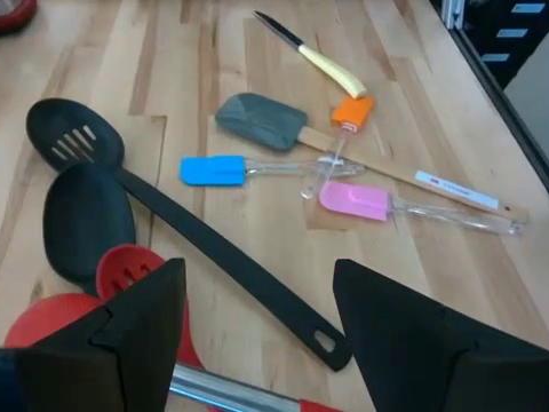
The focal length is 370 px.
Operator: Would the black ladle survive a crop that discards the right half of the image?
Robot: yes
Operator: To slip past the black ladle without contact, should the gripper travel along the right or left part of the frame?
Robot: right
Operator: The arm must reach the blue scraper at [214, 169], starting from the pink scraper at [355, 200]; which direction across the image is that, right or left?
Robot: left
